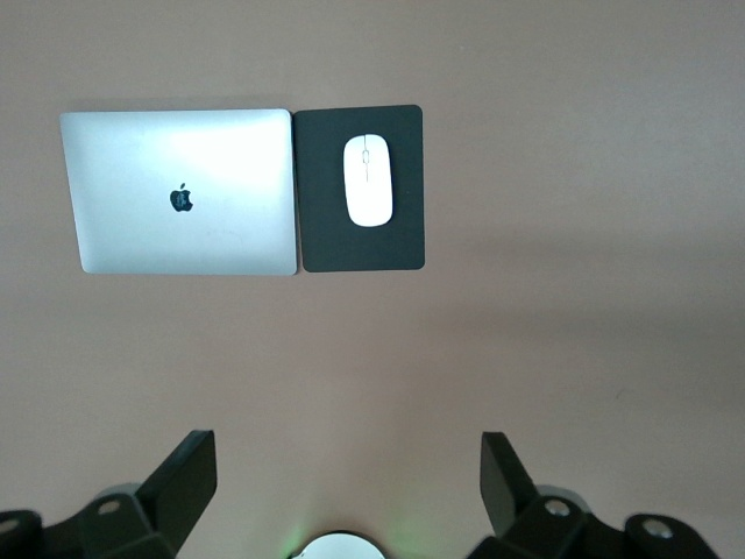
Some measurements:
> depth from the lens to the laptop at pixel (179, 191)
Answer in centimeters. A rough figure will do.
It's 59 cm away.
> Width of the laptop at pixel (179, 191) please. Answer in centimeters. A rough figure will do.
My estimate is 21 cm.
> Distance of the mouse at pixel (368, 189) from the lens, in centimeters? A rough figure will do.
57 cm.
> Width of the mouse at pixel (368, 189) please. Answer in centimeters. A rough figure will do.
About 6 cm.
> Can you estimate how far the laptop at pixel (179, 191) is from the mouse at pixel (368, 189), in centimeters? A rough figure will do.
The distance is about 25 cm.
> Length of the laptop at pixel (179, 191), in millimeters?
Approximately 305 mm.
